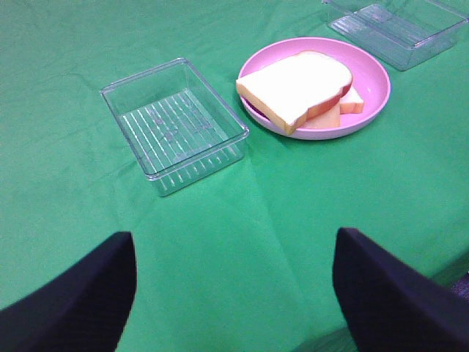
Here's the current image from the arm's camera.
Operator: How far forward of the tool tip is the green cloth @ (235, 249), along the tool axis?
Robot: Estimated 22.6 centimetres.
